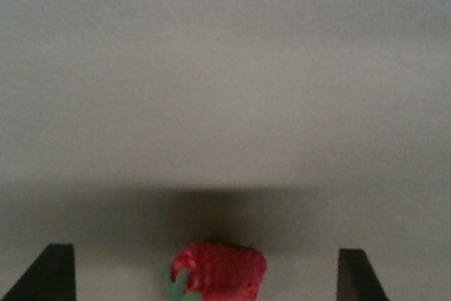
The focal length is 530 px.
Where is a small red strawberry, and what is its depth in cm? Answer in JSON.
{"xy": [215, 276], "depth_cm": 17.2}
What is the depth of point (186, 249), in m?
0.181
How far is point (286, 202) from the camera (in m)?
0.189
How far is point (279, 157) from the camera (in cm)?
18.4
